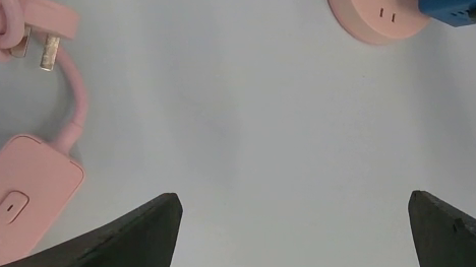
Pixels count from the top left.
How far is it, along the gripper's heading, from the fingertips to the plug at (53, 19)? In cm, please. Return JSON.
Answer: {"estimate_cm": 11.2}
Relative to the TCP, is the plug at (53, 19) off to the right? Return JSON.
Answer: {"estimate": false}
